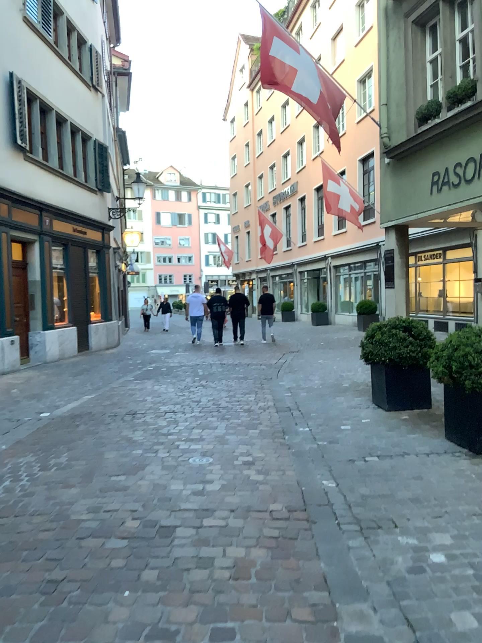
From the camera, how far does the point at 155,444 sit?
4566 mm

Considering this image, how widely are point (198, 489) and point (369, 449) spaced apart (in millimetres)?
1605

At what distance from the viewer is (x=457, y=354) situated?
13.5ft

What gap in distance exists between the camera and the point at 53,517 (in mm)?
3131

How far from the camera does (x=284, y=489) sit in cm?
356

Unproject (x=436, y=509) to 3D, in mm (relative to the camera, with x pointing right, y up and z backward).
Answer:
(1166, -1157, -3170)

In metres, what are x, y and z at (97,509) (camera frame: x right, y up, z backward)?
(-0.85, -1.17, -3.21)

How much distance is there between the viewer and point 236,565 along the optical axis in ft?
8.37

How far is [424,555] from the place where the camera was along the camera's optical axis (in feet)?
8.66

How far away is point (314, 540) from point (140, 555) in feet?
2.97

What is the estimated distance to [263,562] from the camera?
258cm

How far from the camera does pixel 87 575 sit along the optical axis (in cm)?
244

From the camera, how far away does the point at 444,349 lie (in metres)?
4.44

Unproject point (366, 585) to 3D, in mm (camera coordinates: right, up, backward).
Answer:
(567, -1212, -2398)
